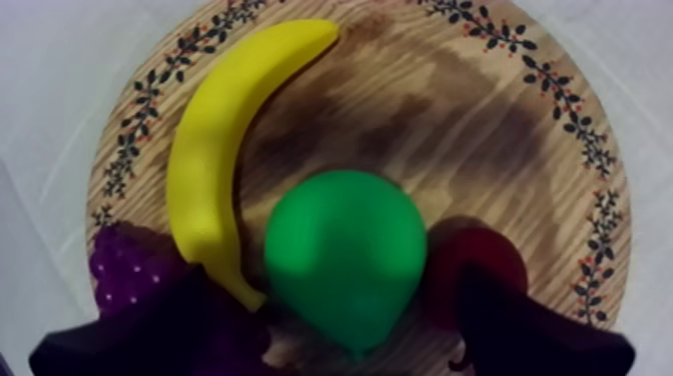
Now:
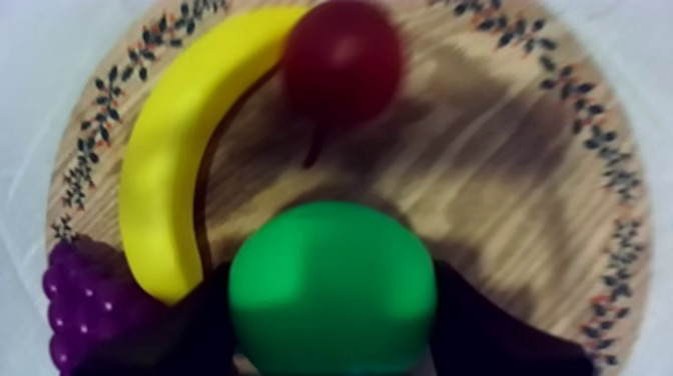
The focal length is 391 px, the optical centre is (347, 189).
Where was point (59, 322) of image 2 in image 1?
[108, 296]
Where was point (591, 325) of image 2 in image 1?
[580, 284]
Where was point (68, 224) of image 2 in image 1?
[109, 212]
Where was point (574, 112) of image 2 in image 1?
[554, 101]
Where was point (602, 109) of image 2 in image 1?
[578, 98]
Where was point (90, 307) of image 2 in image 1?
[139, 281]
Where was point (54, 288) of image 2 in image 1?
[101, 267]
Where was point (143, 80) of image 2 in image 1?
[180, 82]
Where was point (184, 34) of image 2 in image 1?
[217, 41]
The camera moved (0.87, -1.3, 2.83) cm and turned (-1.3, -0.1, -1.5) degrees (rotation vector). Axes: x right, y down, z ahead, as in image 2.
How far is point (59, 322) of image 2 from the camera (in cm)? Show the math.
In image 1: (108, 296)
Lens distortion: too large to triangulate
Depth by eye ≈ 12.0 cm
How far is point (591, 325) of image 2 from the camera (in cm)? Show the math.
In image 1: (580, 284)
Lens distortion: too large to triangulate
Depth by eye ≈ 14.1 cm
